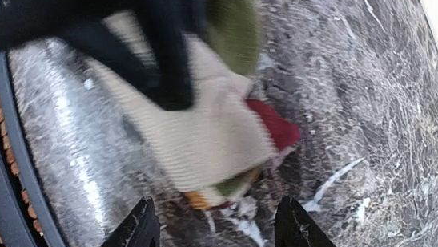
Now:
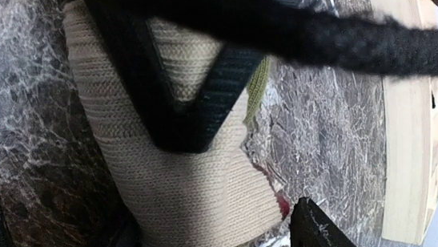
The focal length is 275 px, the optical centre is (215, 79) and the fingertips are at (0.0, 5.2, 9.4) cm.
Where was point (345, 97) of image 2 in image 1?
[369, 45]
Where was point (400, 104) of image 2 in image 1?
out of view
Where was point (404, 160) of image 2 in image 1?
out of view
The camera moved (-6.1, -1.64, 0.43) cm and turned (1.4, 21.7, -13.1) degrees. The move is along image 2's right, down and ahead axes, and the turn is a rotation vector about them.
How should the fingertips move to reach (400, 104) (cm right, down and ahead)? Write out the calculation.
Match in image 1: out of view, so can't triangulate
Depth by eye ≈ 24.0 cm
Right of the camera ≈ 19.2 cm
Down from the camera ≈ 2.6 cm
Offset = (right, down, depth) − fingertips = (19.2, 2.6, 24.0) − (0.0, 5.2, 9.4) = (19.2, -2.6, 14.6) cm
Would the fingertips close on that exact spot? no
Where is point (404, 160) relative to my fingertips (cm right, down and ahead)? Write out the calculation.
Match in image 1: out of view, so can't triangulate
Depth by eye ≈ 23.6 cm
Right of the camera ≈ 20.1 cm
Down from the camera ≈ 8.6 cm
Offset = (right, down, depth) − fingertips = (20.1, 8.6, 23.6) − (0.0, 5.2, 9.4) = (20.1, 3.4, 14.2) cm
Would the fingertips close on that exact spot? no
